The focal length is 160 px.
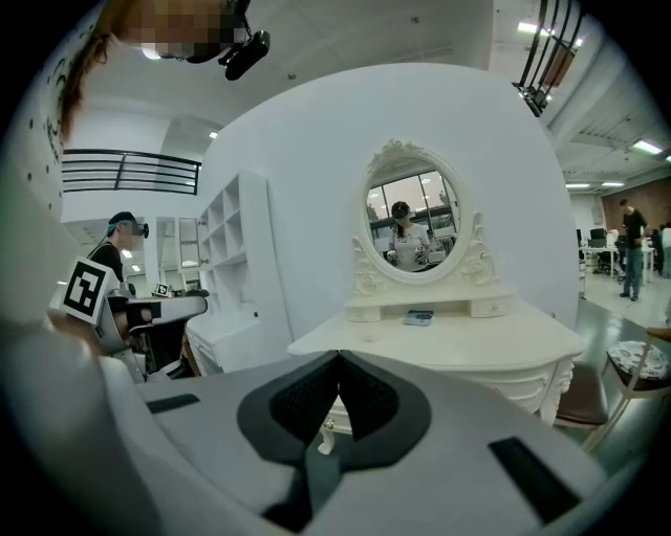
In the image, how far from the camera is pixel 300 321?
116.5 cm

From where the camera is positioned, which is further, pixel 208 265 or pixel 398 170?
pixel 208 265

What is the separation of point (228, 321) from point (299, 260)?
77.6cm

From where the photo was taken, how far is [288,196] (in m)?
1.071

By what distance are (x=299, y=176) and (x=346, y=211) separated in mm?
482

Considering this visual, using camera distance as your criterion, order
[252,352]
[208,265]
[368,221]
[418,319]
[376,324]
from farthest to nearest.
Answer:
[208,265] → [252,352] → [368,221] → [376,324] → [418,319]

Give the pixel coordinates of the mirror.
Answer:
(413, 221)

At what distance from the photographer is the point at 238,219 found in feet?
3.575

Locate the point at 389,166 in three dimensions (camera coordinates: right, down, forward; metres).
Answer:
(0.262, -0.534, 0.704)

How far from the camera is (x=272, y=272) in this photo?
3.764 feet

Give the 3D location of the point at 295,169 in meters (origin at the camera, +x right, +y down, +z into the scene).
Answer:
(-0.312, -0.745, 1.014)

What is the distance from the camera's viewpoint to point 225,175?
61.76 inches

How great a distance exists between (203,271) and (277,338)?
1217 mm

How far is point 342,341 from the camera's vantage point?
0.576m

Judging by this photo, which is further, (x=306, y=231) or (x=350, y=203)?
(x=306, y=231)

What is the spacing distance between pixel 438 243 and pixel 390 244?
0.761 ft

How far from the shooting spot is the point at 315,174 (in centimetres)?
93.6

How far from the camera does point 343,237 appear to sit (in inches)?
35.38
